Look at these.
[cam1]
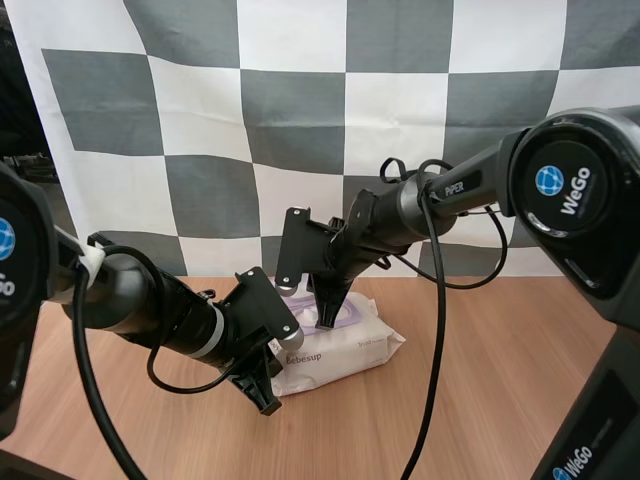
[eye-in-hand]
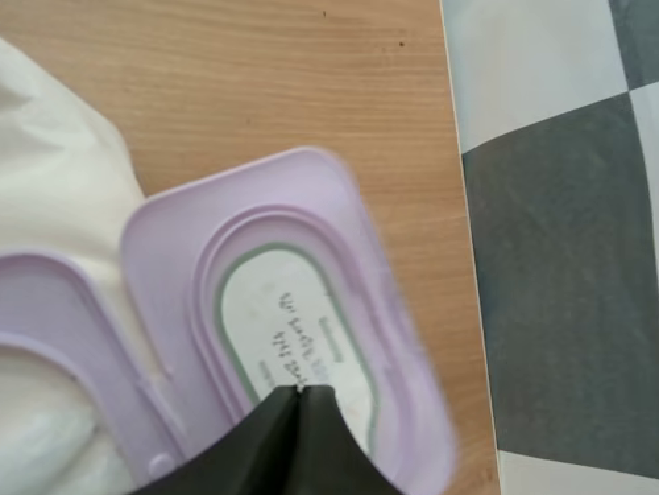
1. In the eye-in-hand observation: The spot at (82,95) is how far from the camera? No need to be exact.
19 cm
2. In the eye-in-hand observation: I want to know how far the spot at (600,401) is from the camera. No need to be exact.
21 cm
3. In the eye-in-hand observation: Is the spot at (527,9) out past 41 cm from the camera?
No
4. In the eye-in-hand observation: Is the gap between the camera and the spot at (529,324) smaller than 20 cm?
No
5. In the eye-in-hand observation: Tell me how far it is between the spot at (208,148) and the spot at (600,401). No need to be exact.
19 cm
